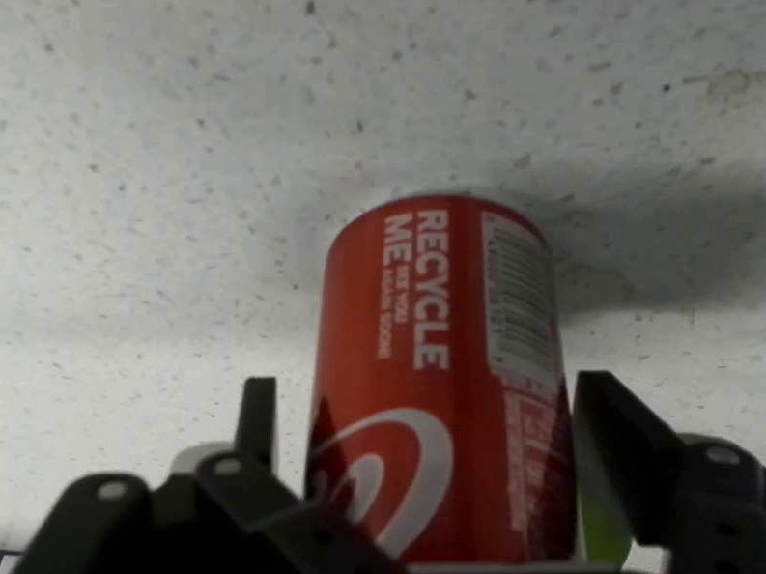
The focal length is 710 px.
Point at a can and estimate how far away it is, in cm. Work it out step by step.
Location: (435, 311)
Endpoints: (315, 378), (563, 378)
Apparent size = 563 - 315 = 248 px
Actual size ≈ 5.1 cm
Depth = focal length · actual size / apparent size = 710 · 5.1 / 248 = 14.6 cm
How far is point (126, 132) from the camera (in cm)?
15.9
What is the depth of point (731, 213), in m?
0.162
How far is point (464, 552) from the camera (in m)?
0.119
